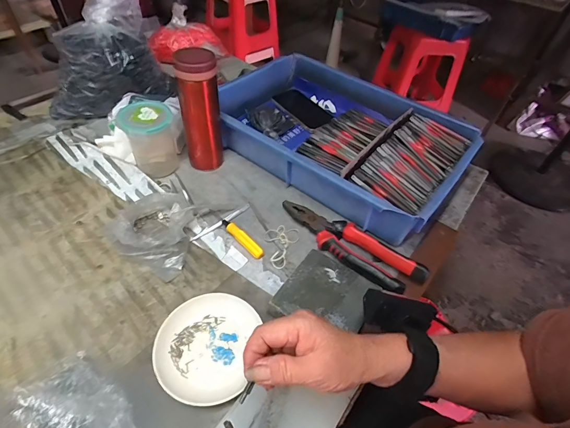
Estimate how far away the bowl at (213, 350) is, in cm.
38.2
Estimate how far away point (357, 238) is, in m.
0.477
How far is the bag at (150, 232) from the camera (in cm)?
47.5
